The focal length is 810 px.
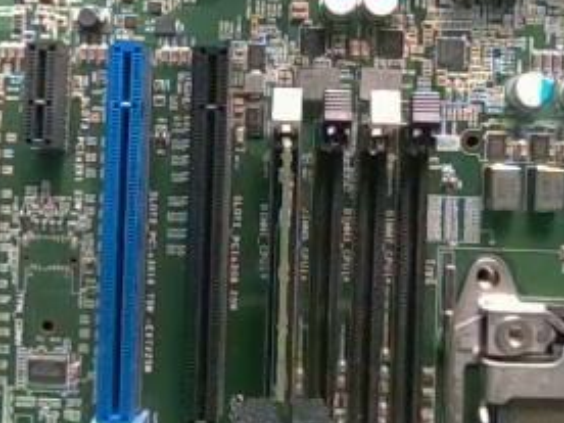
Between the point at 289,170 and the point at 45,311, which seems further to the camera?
the point at 45,311

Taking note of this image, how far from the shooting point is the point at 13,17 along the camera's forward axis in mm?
196

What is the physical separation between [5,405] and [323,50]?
0.391 feet

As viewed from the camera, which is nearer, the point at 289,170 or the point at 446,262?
the point at 289,170

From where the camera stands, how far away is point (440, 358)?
0.202 meters

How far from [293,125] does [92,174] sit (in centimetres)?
5.4

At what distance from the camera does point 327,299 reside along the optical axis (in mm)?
200

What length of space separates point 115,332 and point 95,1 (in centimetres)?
8.2

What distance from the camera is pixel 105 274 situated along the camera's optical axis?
0.195 metres

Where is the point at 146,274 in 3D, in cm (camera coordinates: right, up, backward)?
(-3.4, -1.5, -20.0)

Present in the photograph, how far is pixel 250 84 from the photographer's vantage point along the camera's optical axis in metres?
0.196

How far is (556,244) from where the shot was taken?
0.657 feet

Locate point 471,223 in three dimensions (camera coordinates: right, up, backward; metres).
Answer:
(0.046, -0.003, -0.200)

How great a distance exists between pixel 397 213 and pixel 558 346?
49mm

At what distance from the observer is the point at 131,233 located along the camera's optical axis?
0.194 metres

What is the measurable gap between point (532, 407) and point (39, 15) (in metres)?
0.154

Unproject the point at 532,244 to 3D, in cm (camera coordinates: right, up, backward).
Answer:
(6.1, -0.8, -20.0)

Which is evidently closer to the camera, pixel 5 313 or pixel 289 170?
pixel 289 170

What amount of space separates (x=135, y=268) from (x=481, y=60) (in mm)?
98

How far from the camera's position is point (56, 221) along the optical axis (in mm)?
201

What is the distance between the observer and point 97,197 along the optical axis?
200 millimetres
